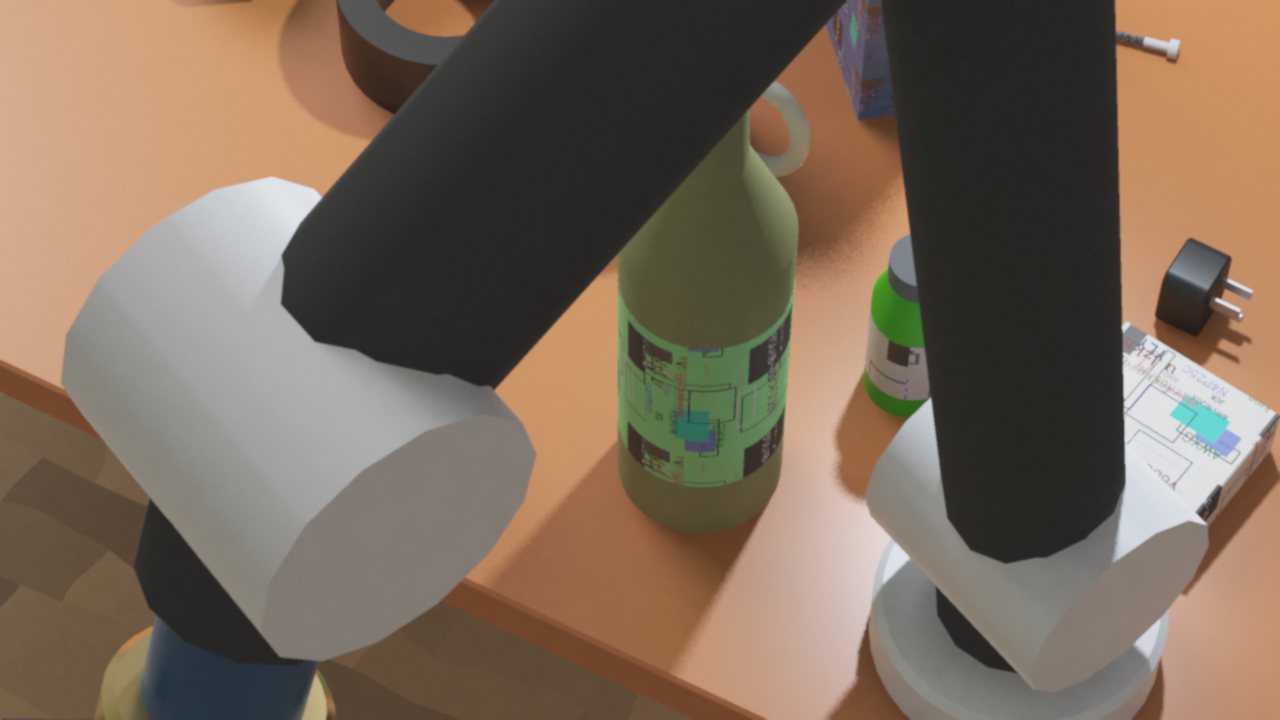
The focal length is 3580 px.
What's the camera's distance to the bolt at <1151, 43>? Reply in plain English.

About 1.8 m from the camera.

Is the spot at pixel <267, 442> less than 1.3 m out from the lens?

yes

Can you tell how far the plug at <1197, 288> is from the camera? Reply in plain English.

Roughly 1.7 m.

Estimate depth: the bottle at <707, 343>. Reply in plain English.

Approximately 1.5 m.

Length of the straight line joining the bottle at <707, 343> and the plug at <1197, 288>? Reply in plain English.

Straight line: 0.3 m.

need distance the spot at pixel <98, 67> to the spot at pixel <1153, 272>
Reply in plain English.

0.5 m or so.

